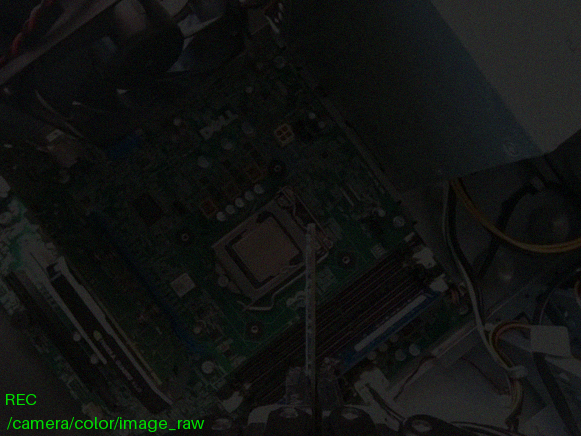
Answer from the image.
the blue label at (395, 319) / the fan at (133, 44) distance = 20.2 cm
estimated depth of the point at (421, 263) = 26.5 cm
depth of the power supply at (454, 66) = 14.5 cm
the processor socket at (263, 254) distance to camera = 26.3 cm
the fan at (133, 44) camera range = 15.5 cm
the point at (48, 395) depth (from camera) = 24.8 cm
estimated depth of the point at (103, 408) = 25.8 cm
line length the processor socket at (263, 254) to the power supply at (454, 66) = 15.9 cm
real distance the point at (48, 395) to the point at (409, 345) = 23.0 cm
